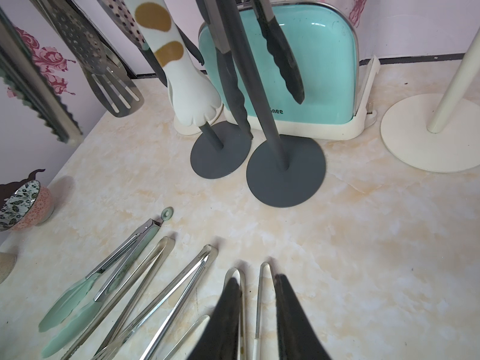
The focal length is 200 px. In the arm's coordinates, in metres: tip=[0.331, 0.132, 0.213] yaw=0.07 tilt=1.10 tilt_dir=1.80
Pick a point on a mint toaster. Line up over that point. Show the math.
Mint toaster: at (327, 66)
Going straight down, the gripper lands at: (305, 311)
Error right in the picture ≈ 0.072 m
Error up in the picture ≈ 0.228 m
Picture right, in the arm's axes = (cos(yaw), sin(yaw)) = (cos(0.07), sin(0.07)) = (0.998, 0.070)
Picture up, in the arm's axes = (-sin(yaw), cos(yaw)) = (-0.070, 0.998)
Move = error right * picture right + error up * picture up = 0.072 * (0.998, 0.070) + 0.228 * (-0.070, 0.998) = (0.056, 0.233) m
Target = tip + move = (0.331, 0.132) + (0.056, 0.233) = (0.387, 0.365) m
Length of the move = sqrt(0.056^2 + 0.233^2) = 0.240 m
Lined up before the move (within 0.02 m)? 0.240 >= 0.02, so no
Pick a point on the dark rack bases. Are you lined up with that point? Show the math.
Dark rack bases: at (284, 174)
Going straight down, the gripper lands at: (305, 311)
Error right in the picture ≈ -0.010 m
Error up in the picture ≈ 0.185 m
Picture right, in the arm's axes = (cos(yaw), sin(yaw)) = (cos(0.07), sin(0.07)) = (0.998, 0.070)
Picture up, in the arm's axes = (-sin(yaw), cos(yaw)) = (-0.070, 0.998)
Move = error right * picture right + error up * picture up = -0.010 * (0.998, 0.070) + 0.185 * (-0.070, 0.998) = (-0.023, 0.184) m
Target = tip + move = (0.331, 0.132) + (-0.023, 0.184) = (0.308, 0.316) m
Length of the move = sqrt((-0.023)^2 + 0.184^2) = 0.185 m
Lined up (within 0.02 m)? 0.185 >= 0.02, so no
